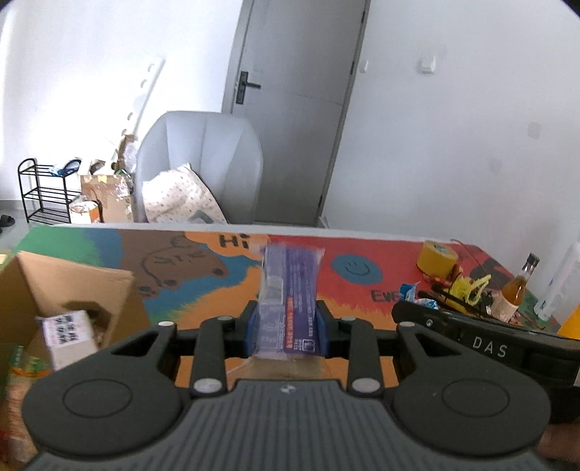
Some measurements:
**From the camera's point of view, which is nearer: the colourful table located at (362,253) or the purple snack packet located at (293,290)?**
purple snack packet

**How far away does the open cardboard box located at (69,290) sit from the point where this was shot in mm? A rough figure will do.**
196

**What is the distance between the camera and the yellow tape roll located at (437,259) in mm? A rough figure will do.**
466

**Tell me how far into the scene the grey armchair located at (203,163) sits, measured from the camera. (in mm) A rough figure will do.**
958

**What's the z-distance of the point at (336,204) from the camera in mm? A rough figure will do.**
1921

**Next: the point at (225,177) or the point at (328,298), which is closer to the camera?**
point at (328,298)

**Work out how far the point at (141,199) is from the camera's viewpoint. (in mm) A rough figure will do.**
832

